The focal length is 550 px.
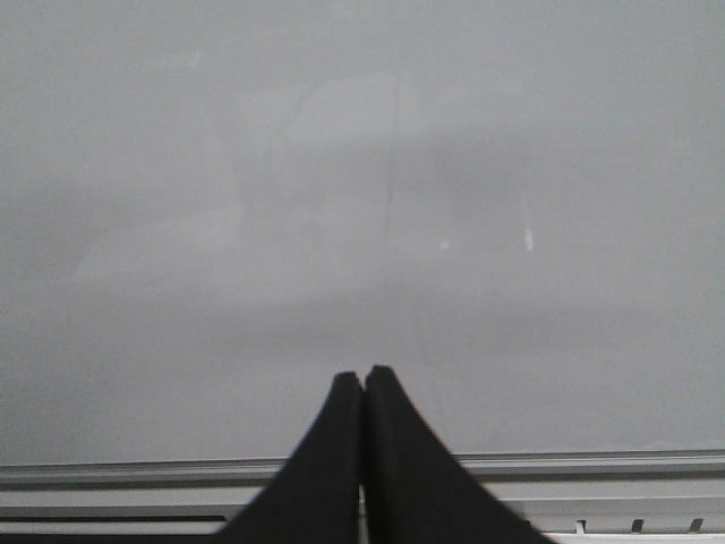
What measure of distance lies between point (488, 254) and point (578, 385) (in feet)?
0.333

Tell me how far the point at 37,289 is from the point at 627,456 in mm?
343

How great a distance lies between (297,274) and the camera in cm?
27.0

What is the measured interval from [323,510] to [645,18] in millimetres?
207

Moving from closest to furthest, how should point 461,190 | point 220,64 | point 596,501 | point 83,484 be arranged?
point 220,64 < point 461,190 < point 596,501 < point 83,484

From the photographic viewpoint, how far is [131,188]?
0.816 ft

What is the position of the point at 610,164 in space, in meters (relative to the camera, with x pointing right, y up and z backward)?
(0.103, 0.041, -0.238)

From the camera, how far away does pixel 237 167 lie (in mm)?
242

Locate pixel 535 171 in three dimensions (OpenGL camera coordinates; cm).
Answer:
(7.3, 3.9, -24.2)

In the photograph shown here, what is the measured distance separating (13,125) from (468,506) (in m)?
0.248

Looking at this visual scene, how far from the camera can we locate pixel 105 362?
1.042ft

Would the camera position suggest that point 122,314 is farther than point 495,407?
No

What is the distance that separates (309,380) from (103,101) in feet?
0.581

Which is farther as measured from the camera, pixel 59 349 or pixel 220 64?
pixel 59 349

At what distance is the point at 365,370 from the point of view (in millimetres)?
309

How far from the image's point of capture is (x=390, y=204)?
25.1 cm

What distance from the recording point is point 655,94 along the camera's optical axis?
0.717ft

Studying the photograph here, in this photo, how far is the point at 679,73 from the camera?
0.697 ft

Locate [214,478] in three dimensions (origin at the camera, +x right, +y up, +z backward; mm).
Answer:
(-107, -153, -392)

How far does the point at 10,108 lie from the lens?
231 mm

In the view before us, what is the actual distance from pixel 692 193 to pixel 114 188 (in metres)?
0.252

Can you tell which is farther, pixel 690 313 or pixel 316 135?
pixel 690 313

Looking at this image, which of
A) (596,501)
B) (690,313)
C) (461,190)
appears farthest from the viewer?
(596,501)
